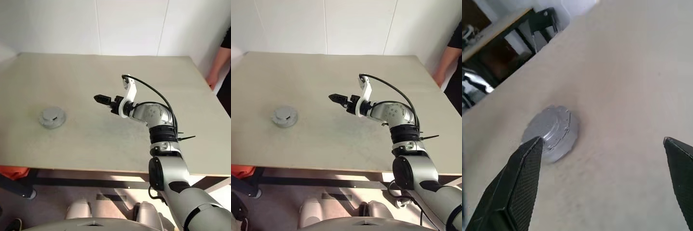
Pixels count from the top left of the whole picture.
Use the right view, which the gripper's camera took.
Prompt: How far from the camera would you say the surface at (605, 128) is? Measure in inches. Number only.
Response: 10.3

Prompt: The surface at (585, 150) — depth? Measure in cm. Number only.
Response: 25.3

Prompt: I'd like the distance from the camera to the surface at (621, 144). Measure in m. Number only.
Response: 0.231

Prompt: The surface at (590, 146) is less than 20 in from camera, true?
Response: Yes

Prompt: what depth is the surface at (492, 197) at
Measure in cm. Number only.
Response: 6.5

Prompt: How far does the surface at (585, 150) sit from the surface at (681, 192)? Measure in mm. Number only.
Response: 176

